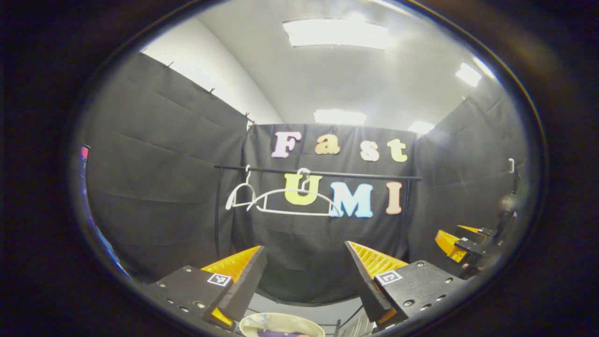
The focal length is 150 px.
**What's the spatial distance between the spot at pixel <419, 189> and the spot at pixel <224, 88> (meters)? Digits only.**
2.17

**Which object, the spot at pixel <224, 88> or the spot at pixel <240, 84>, has more distance to the camera?**
spot at pixel <240, 84>

**From this vantage point, how far off is the spot at pixel <237, 130> (meters)? Digits only.**
1.51

